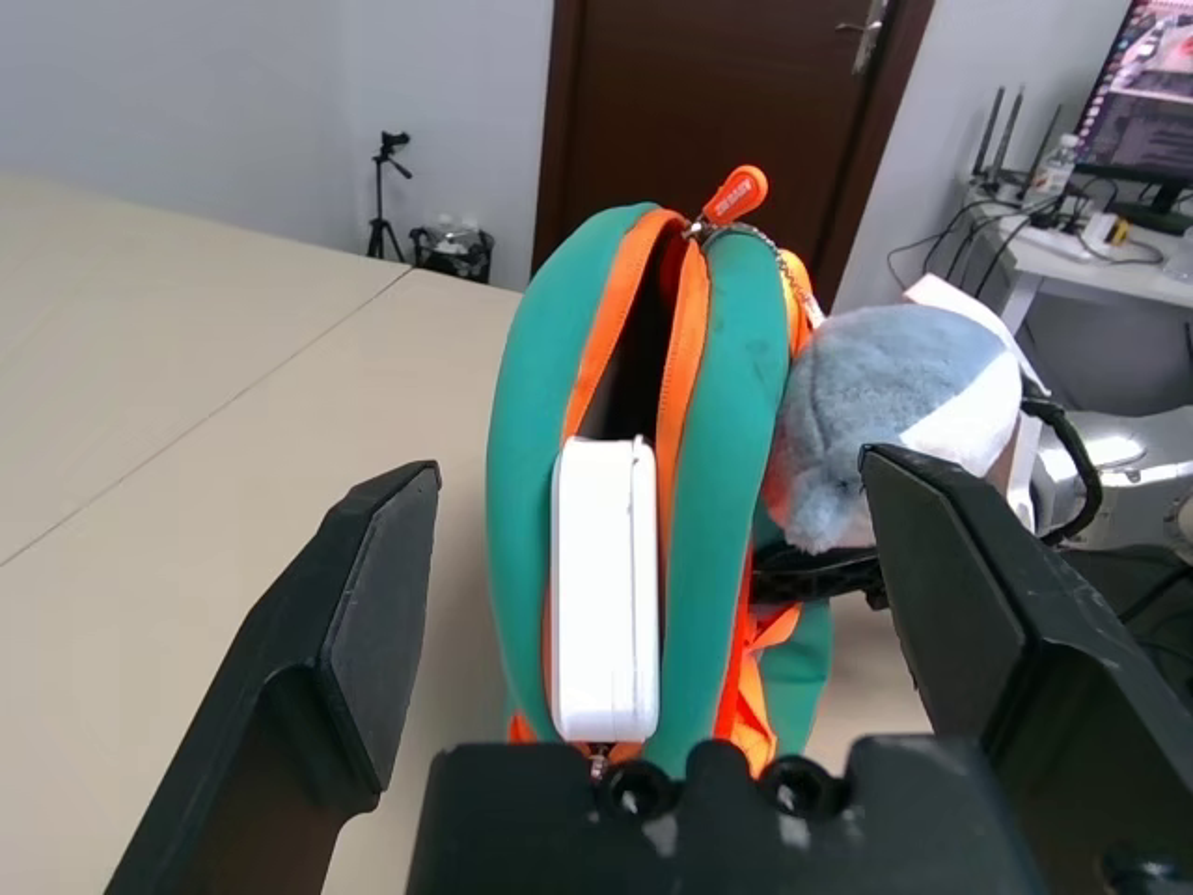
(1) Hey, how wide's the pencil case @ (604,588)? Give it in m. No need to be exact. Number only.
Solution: 0.03
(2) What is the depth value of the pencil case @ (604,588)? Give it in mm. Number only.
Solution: 203
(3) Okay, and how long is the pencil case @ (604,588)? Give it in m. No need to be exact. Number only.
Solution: 0.08
